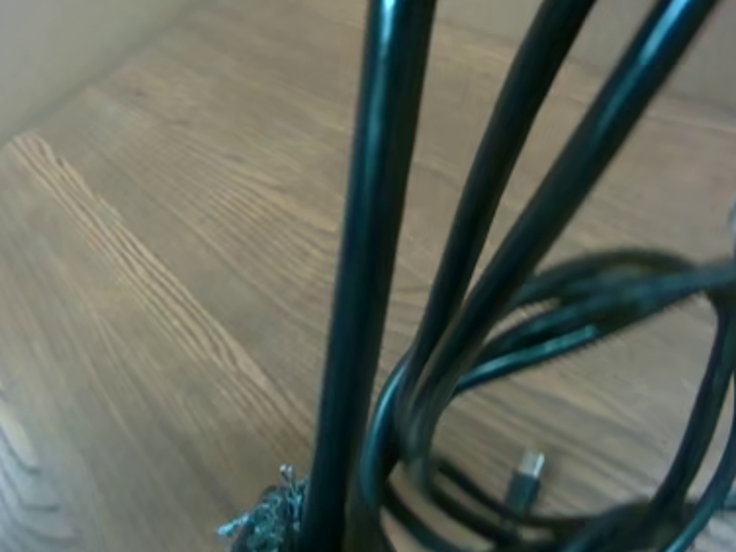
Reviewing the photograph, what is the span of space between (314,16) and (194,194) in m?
0.290

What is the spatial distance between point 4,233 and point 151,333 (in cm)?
26.0

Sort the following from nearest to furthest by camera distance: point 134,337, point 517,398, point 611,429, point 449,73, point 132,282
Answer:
point 611,429 < point 517,398 < point 134,337 < point 132,282 < point 449,73

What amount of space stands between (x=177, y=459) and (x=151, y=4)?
629 millimetres

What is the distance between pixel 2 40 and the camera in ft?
2.315

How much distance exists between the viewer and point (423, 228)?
48.7 cm

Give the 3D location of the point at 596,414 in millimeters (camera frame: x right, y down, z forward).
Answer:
(129, 79, 366)

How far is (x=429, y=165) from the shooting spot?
0.531 meters

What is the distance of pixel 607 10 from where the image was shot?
511 mm

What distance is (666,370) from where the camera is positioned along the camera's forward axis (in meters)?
0.372

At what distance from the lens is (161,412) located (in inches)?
17.27

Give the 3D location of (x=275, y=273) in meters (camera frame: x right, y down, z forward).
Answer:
(-0.073, -0.002, 0.496)

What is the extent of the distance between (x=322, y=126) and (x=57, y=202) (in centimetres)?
28.5

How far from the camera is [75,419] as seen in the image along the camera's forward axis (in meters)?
0.454

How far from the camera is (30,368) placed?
498 mm

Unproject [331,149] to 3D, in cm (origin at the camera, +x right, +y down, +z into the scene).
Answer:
(-3.3, -11.4, 57.6)

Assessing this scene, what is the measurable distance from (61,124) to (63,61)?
0.285ft

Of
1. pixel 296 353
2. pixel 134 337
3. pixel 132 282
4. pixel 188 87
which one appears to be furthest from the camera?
pixel 188 87

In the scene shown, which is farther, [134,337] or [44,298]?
[44,298]

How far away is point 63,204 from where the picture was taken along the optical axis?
0.633m

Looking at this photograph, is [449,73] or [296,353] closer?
[296,353]

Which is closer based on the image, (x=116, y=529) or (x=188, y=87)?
(x=116, y=529)

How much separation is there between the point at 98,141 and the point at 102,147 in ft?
0.047
